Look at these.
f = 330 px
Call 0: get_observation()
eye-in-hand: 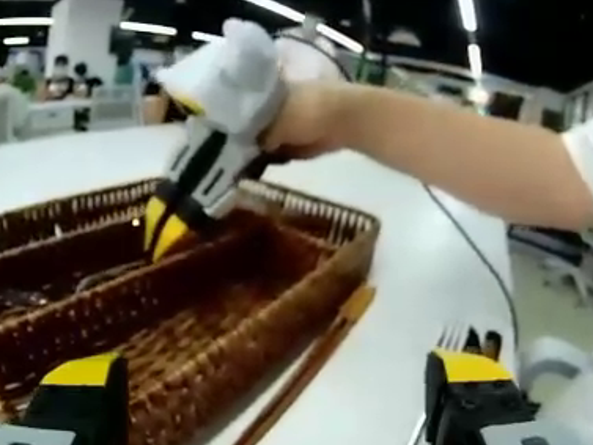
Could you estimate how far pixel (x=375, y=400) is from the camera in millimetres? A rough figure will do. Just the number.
183
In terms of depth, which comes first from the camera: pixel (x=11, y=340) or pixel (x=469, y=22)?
pixel (x=11, y=340)
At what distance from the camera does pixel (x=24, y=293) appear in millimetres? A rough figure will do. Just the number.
186
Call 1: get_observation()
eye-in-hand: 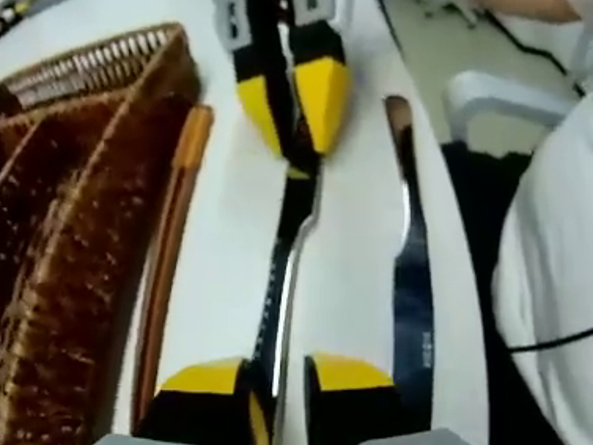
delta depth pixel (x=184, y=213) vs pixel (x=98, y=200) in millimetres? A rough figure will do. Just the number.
40
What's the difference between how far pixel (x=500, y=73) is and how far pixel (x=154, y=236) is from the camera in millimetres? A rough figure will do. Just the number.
1351
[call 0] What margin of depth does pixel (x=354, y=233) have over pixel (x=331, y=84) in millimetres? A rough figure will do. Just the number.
91
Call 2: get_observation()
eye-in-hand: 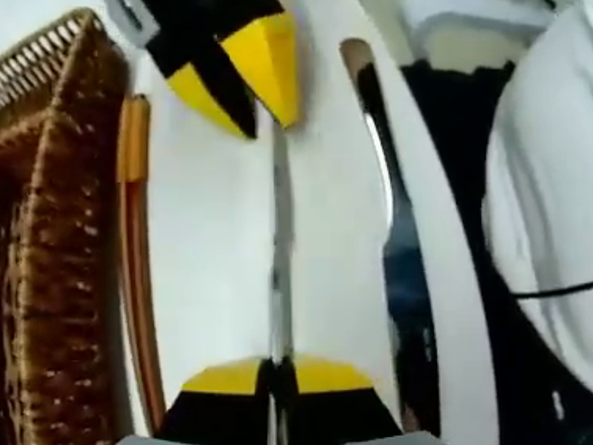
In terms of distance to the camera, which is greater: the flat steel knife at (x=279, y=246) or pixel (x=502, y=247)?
pixel (x=502, y=247)
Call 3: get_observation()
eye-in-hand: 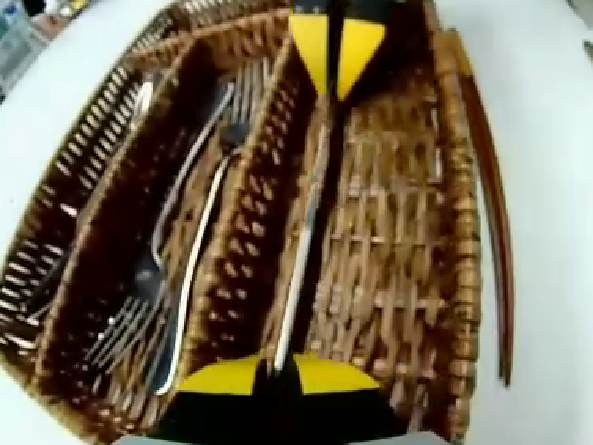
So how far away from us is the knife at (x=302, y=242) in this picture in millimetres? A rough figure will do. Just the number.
148
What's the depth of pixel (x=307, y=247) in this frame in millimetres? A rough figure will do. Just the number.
147
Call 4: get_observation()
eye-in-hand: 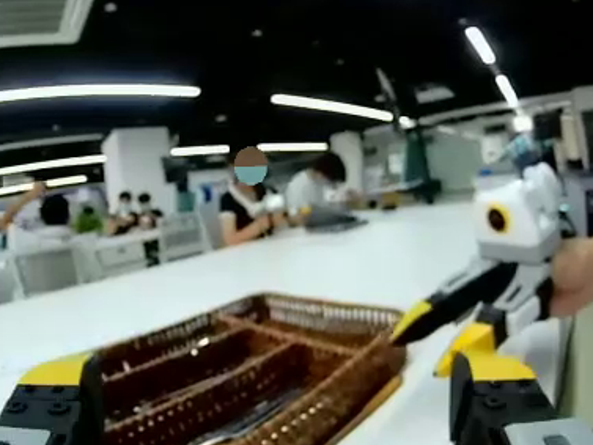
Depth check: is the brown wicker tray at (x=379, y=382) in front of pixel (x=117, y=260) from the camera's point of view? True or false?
True.
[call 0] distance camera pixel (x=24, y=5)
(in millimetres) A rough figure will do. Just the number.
2487
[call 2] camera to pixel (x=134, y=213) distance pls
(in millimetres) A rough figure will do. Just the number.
145
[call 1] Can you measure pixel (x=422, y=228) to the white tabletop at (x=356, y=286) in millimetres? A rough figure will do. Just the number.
45
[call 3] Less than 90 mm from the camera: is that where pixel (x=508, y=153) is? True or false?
False.
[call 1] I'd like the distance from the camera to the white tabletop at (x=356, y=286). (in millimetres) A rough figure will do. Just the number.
142
